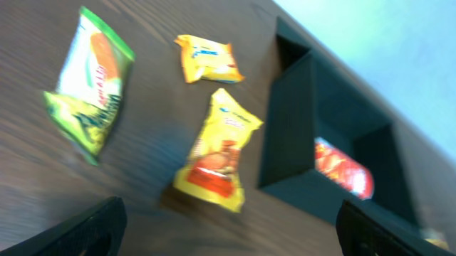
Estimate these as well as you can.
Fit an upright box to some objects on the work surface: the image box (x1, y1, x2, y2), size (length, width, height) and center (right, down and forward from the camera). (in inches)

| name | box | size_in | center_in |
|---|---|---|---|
| yellow snack packet | [43, 6, 135, 165] | [4.7, 1.9, 1.5] | [-4.3, -1.4, 7.3] |
| yellow snack packet | [173, 88, 262, 212] | [4.5, 2.5, 1.4] | [-0.2, 0.8, 9.3] |

